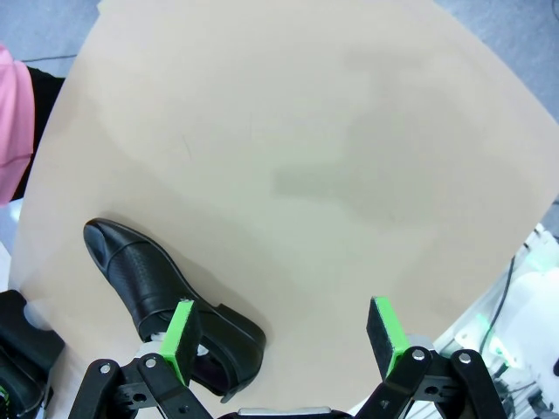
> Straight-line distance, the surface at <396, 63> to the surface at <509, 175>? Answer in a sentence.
The straight-line distance between the surface at <396, 63> and the surface at <509, 175> is 16.9 centimetres.
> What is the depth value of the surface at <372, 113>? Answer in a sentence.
Relative to the camera, the surface at <372, 113> sits at a depth of 29.0 centimetres.
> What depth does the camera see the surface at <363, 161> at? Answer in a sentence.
From the viewpoint of this photo, the surface at <363, 161> is 30.3 centimetres away.
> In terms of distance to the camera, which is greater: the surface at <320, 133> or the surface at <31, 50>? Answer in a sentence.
Of the pair the surface at <320, 133> and the surface at <31, 50>, the one farther out is the surface at <31, 50>.
